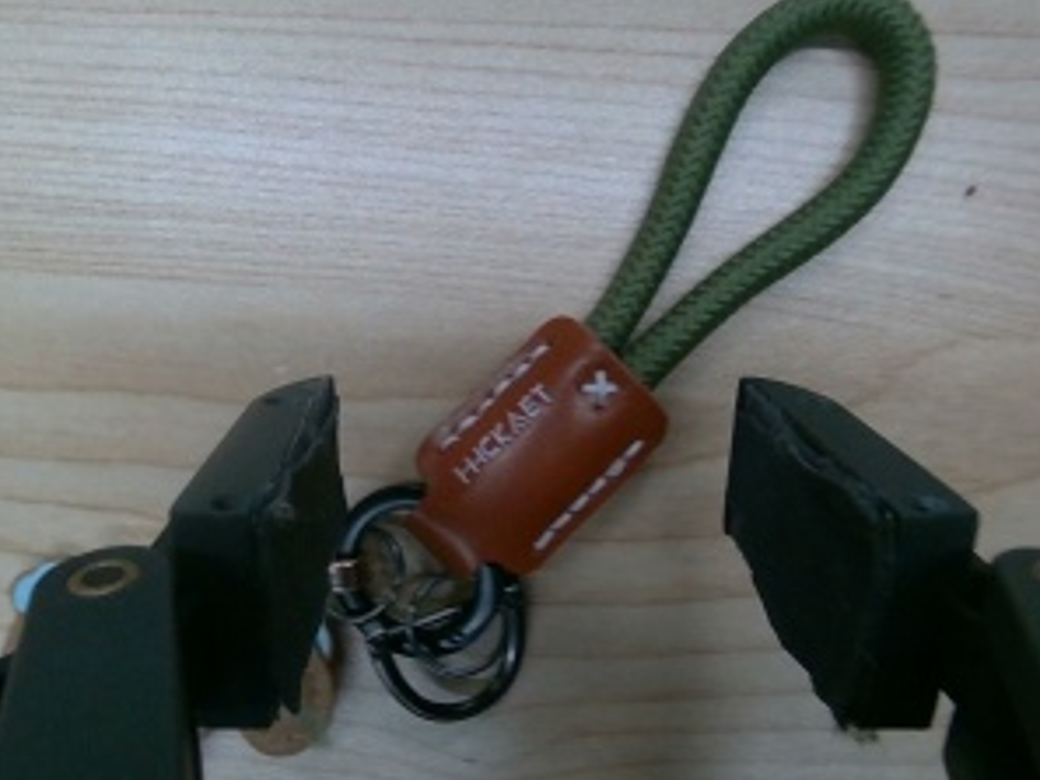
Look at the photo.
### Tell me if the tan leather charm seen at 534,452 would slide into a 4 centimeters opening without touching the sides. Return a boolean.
true

